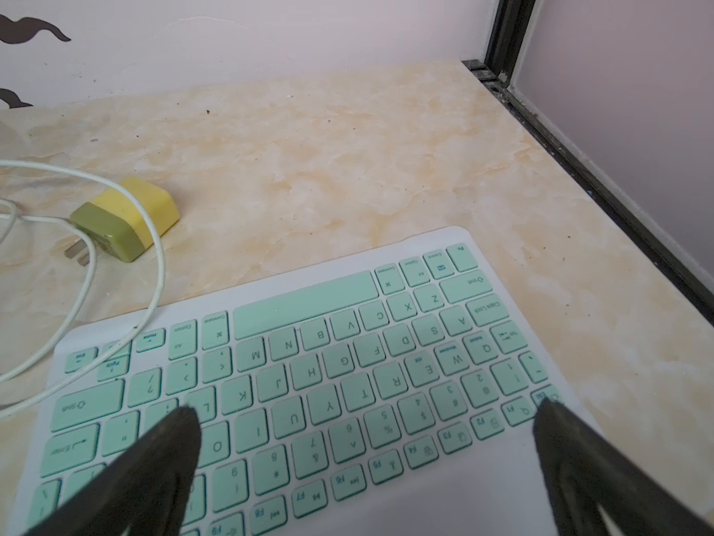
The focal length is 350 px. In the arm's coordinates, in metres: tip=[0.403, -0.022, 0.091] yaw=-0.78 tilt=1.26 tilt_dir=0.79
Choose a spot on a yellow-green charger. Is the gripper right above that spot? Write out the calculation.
Yellow-green charger: pixel (124, 223)
Where the gripper would land: (368, 492)
Error right in the picture ~ -0.156 m
Error up in the picture ~ 0.125 m
Picture right, in the arm's axes = (cos(yaw), sin(yaw)) = (cos(-0.78), sin(-0.78)) = (0.711, -0.703)
Picture up, in the arm's axes = (-sin(yaw), cos(yaw)) = (0.703, 0.711)
Move = error right * picture right + error up * picture up = -0.156 * (0.711, -0.703) + 0.125 * (0.703, 0.711) = (-0.023, 0.199) m
Goal = tip + move = (0.403, -0.022) + (-0.023, 0.199) = (0.380, 0.177) m
Length of the move = sqrt((-0.023)**2 + 0.199**2) = 0.200 m
Lined up (within 0.02 m)? 0.200 >= 0.02, so no
